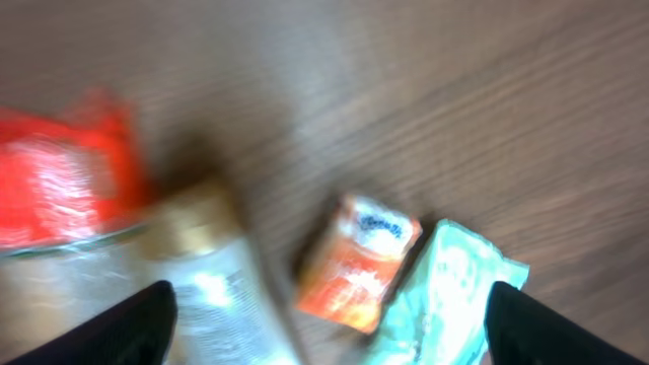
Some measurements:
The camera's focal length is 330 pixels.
Teleop here, how wide is the packet at [368, 239] so I can set the jaws?
[A] 18.2in [B] 8.4in [C] 1.8in [D] 3.9in

C

Can you estimate how long the packet at [368, 239] is?
[A] 1.4in [B] 10.3in [C] 2.8in [D] 5.3in

C

Tell me the distance from the viewpoint to the packet at [368, 239].
[A] 3.7in [B] 13.3in [C] 7.0in

C

